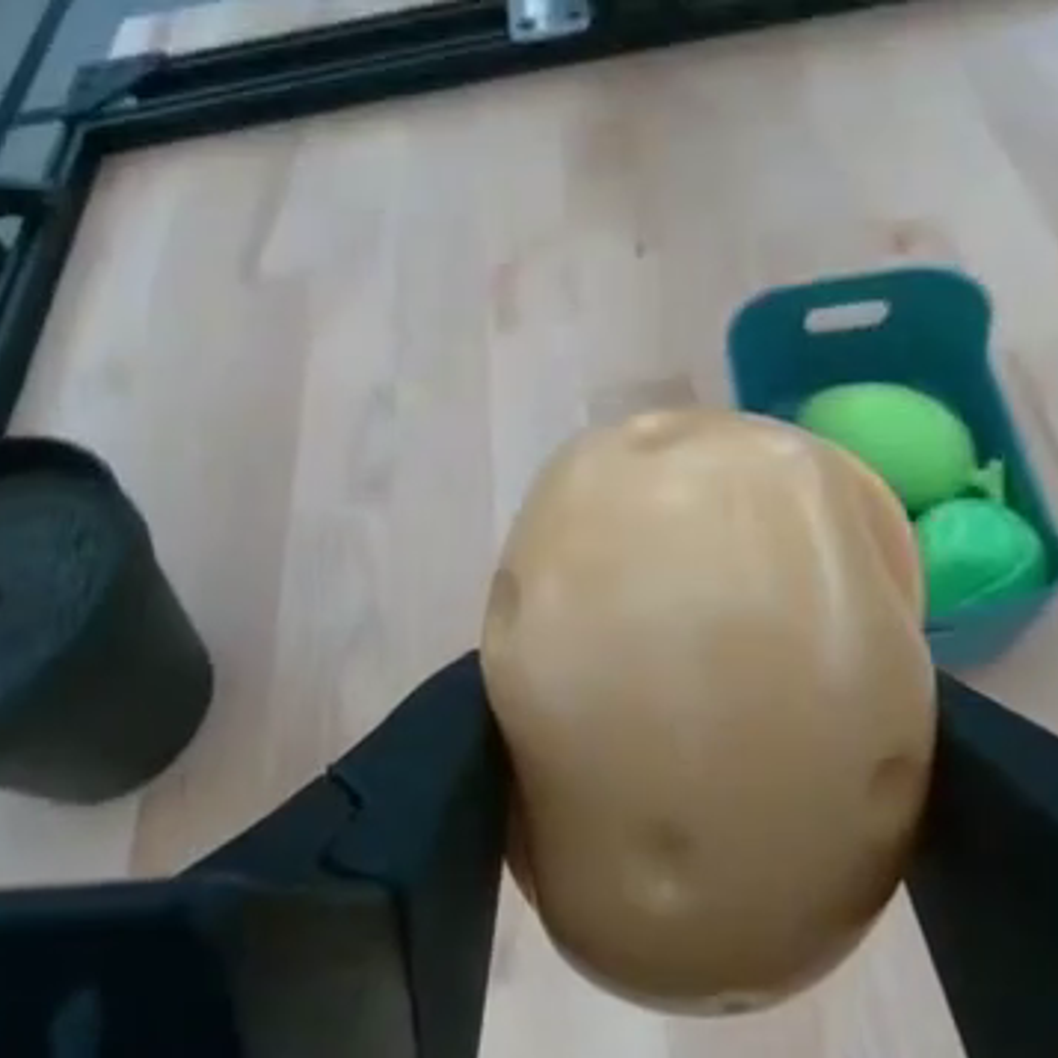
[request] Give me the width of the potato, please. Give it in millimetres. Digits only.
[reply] 39
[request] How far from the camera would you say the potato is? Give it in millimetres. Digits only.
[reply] 79
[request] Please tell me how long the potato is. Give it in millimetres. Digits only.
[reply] 55
